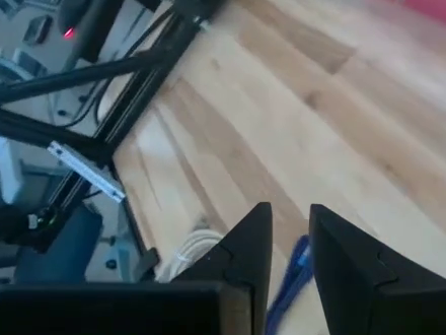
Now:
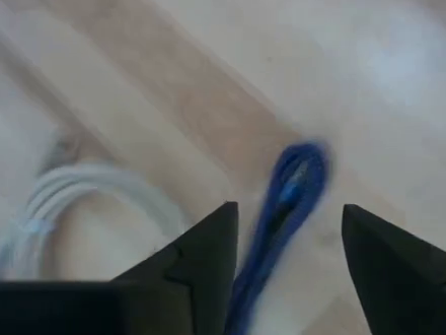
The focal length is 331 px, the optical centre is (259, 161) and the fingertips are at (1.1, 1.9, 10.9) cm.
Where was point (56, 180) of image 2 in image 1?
[197, 235]
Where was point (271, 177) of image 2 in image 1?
[295, 251]
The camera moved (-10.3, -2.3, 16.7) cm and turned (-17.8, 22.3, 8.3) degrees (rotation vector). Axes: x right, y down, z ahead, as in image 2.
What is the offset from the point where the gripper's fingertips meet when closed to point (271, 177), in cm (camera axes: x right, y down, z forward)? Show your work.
Same point in image 1: (295, 251)
Lens distortion: small
Without the rotation = (295, 251) rotated by (17.8, -22.3, -8.3) degrees = (169, 150)
Parallax in x = 169 - 271 = -102 px
Pixels from centre = 169 - 259 = -90 px
Depth = (focal length × move right - pixels from centre × move ahead) / parallax = (331 × (-10.3) - (-90) × 16.7) / (-102) = (-3409.3 - (-1503)) / (-102) = -1906.3 / (-102) = 18.7 cm
Right of the camera = (x - centre x) × depth / focal length = (271 - 259) × 18.7 / 331 = 0.7 cm
Down from the camera = (y - centre y) × depth / focal length = (177 - 161) × 18.7 / 331 = 0.9 cm
From the fingertips = (right, down, depth) - fingertips = (0.7, 0.9, 18.7) - (1.1, 1.9, 10.9) = (-0.4, -1.0, 7.8) cm
Between the fingers? no
